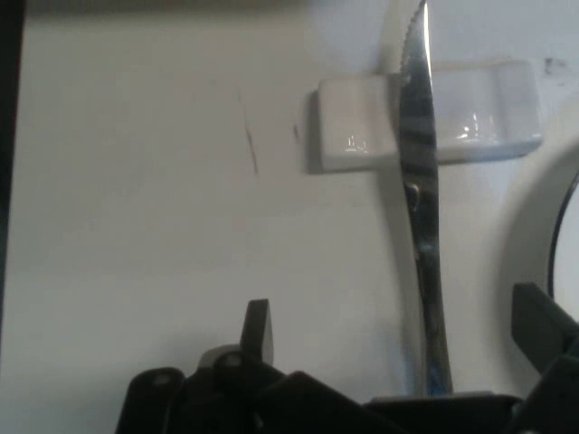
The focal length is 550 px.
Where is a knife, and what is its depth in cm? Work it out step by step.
Location: (417, 128)
Endpoints: (407, 199), (438, 197)
Span in pixels = √((438 - 407)² + (199 - 197)²) = 31 px
Physical span ≈ 1.5 cm
Distance from the camera = focal length · physical span / span in pixels = 550 · 1.5 / 31 = 26.6 cm
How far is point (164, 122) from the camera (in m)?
0.287
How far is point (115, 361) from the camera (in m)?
0.272
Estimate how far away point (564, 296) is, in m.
0.241
